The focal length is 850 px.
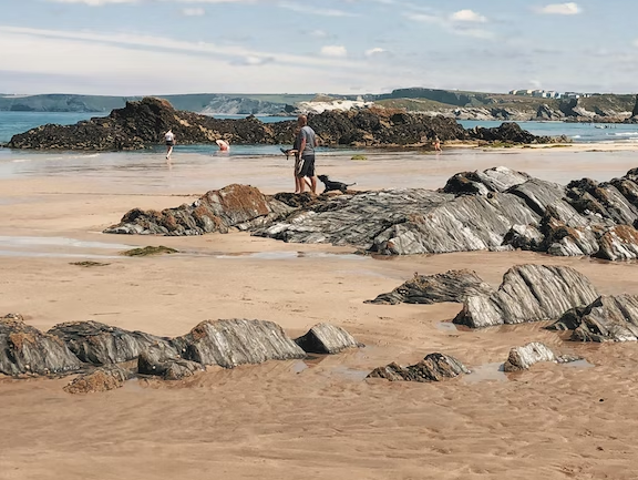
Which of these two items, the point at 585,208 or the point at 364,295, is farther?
the point at 585,208

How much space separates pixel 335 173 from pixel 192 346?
112 ft

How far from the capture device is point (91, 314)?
13530 mm

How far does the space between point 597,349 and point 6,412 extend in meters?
7.30

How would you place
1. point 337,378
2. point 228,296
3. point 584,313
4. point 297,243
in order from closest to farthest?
1. point 337,378
2. point 584,313
3. point 228,296
4. point 297,243

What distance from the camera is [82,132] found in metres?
74.6

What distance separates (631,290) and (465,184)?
988cm

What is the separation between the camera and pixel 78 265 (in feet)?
58.9

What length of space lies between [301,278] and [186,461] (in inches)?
355

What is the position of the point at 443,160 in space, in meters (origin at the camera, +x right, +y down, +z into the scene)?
(8.37, -5.29, 55.99)

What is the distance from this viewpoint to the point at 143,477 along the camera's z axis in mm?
7442

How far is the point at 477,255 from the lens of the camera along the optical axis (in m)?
19.6

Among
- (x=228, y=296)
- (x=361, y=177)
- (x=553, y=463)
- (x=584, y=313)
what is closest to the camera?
(x=553, y=463)

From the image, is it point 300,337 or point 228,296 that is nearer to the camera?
point 300,337

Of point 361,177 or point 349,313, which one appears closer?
point 349,313

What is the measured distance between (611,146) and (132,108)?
4304cm

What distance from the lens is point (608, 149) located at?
225 feet

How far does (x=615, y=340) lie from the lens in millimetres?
11589

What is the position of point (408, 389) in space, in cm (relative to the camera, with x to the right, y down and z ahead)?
(104, 172, 976)

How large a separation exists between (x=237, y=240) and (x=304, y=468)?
15046 millimetres

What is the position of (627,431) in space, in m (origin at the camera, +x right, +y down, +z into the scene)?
(3.06, 1.90, 8.15)

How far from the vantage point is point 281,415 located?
9.04 metres

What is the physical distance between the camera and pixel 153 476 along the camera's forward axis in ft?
24.5
